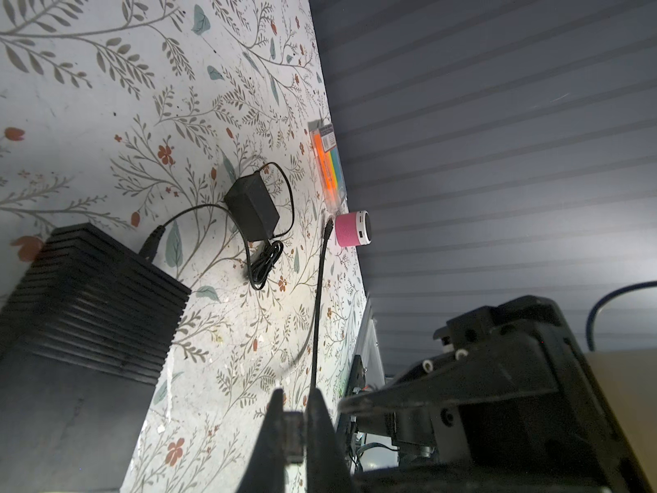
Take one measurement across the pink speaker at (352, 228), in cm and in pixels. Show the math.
Physical size: about 5.8 cm
Endpoints: (350, 213), (355, 245)
Apparent size = sqrt((355 - 350)^2 + (245 - 213)^2) = 32 px
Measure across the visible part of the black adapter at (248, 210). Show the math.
Physical size: about 3.9 cm
Endpoints: (234, 218), (272, 200)
Apparent size = sqrt((272 - 234)^2 + (218 - 200)^2) = 42 px
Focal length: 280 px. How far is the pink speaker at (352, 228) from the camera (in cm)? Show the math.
Depth = focal length * physical size / apparent size = 280 * 5.8 / 32 = 50.8 cm
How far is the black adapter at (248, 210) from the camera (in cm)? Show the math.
Depth = focal length * physical size / apparent size = 280 * 3.9 / 42 = 26.0 cm
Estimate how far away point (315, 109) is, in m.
0.498
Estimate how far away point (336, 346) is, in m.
0.469
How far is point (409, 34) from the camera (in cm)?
52.6
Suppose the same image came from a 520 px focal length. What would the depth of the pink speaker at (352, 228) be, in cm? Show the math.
Depth = focal length * physical size / apparent size = 520 * 5.8 / 32 = 94.2 cm
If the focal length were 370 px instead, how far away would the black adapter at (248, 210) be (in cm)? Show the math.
Depth = focal length * physical size / apparent size = 370 * 3.9 / 42 = 34.4 cm
